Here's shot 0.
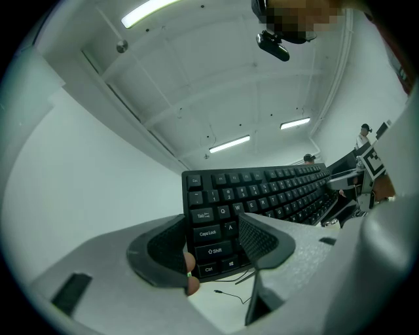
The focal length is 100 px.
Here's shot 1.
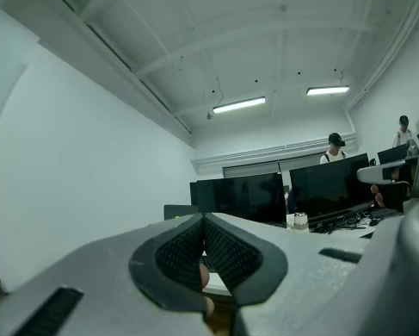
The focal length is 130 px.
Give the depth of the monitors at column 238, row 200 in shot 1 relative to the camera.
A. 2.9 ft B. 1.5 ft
A
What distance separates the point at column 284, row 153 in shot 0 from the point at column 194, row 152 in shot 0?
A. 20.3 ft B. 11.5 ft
B
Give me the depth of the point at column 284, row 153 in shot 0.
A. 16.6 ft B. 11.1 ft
B
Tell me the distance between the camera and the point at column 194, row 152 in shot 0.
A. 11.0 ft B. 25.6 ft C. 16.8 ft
A
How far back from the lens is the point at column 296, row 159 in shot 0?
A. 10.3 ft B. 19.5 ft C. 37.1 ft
A
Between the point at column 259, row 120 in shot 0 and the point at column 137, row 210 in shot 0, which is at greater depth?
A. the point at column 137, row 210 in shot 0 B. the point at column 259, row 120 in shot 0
B
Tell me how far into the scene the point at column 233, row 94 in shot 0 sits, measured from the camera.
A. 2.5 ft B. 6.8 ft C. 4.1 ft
B
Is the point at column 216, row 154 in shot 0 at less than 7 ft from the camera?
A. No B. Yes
A
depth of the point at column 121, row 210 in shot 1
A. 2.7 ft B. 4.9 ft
B
